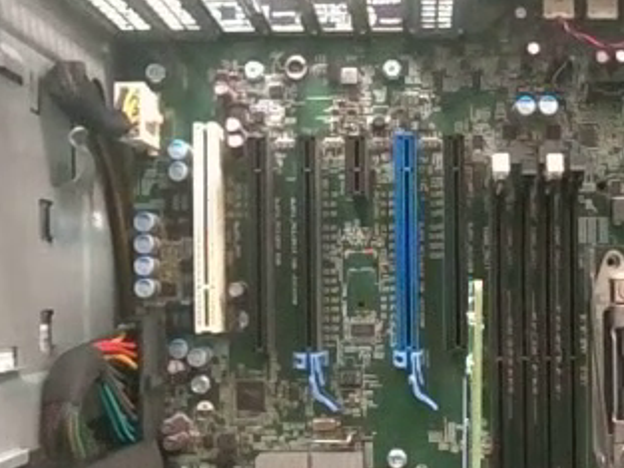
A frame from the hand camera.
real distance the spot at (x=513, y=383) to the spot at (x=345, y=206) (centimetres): 10.3
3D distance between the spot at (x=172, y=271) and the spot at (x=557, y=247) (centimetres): 16.2
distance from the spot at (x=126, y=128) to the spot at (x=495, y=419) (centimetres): 18.4
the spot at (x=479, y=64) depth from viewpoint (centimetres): 33.4
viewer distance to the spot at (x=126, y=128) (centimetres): 30.7
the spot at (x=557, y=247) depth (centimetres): 32.0
